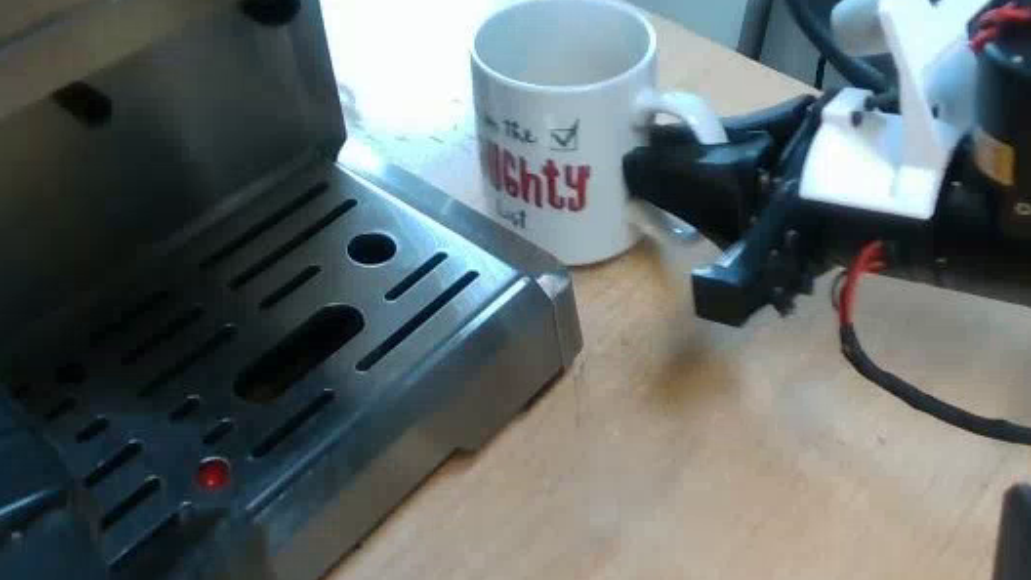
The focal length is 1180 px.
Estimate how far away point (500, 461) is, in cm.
46.5
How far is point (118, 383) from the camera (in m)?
0.402
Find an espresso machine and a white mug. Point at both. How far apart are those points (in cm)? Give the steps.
Espresso machine: at (235, 338), depth ~ 42.2 cm
White mug: at (565, 96), depth ~ 46.8 cm
Gap in the image plane ~ 15.0 cm
Depth gap = 46.8 - 42.2 = 4.6 cm
Total distance = sqrt(gap in the image plane**2 + depth gap**2) = sqrt(15.0**2 + 4.6**2) = 15.7 cm
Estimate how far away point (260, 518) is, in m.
0.372
